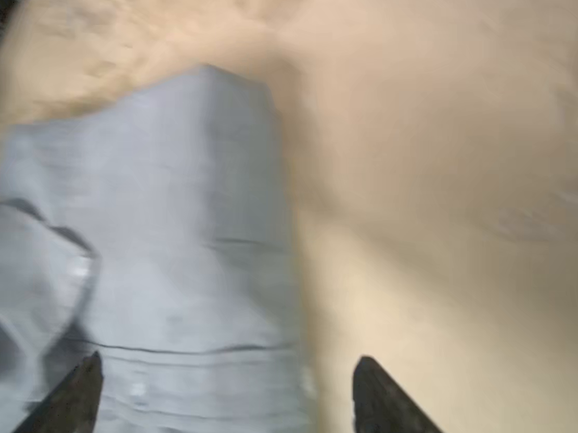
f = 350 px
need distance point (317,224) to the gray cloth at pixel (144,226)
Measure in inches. 3.6in
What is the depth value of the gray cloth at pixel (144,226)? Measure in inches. 6.4in
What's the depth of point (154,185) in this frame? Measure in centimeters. 16.1cm
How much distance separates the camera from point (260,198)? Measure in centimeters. 16.3cm
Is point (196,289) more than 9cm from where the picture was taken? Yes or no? yes
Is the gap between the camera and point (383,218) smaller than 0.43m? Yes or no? yes
